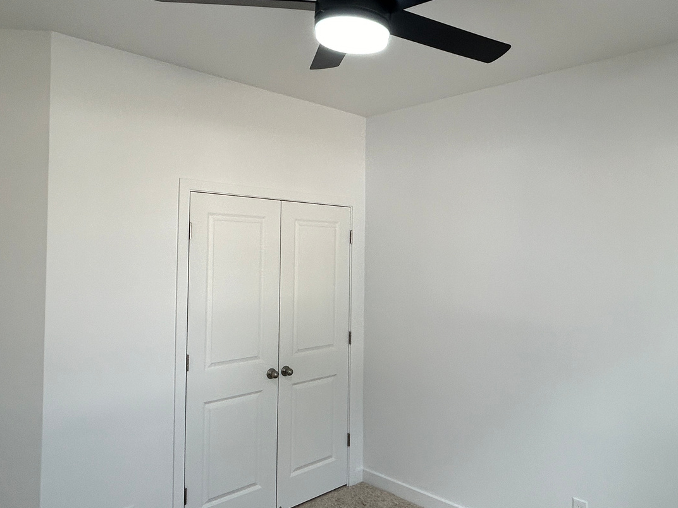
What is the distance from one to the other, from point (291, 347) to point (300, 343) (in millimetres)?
65

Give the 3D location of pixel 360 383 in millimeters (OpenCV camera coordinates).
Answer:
(178, 912, 4047)

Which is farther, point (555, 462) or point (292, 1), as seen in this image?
point (555, 462)

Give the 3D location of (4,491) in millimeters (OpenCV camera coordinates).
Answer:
(-1437, 1040, 2725)

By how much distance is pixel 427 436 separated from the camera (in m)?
3.61

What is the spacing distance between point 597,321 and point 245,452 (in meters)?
2.13

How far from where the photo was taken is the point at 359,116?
13.2 feet

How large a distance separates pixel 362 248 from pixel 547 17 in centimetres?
212

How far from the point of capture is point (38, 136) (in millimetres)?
2726

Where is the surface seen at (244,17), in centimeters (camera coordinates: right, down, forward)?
(-38, -100, 243)

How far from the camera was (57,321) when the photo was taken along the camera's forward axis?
108 inches

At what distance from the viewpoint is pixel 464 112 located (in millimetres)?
3409

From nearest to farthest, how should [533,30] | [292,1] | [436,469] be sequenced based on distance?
[292,1]
[533,30]
[436,469]

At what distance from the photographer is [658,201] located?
8.33 ft

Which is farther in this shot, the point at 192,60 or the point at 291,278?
the point at 291,278

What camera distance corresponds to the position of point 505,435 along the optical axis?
10.4 ft

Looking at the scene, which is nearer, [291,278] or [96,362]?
[96,362]

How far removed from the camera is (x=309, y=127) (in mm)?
3732

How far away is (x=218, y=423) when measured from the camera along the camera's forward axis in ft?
10.9

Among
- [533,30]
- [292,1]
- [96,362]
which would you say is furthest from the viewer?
[96,362]

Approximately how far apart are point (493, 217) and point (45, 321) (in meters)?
2.32

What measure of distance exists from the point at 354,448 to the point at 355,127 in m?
2.25

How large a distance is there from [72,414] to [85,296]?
539 mm
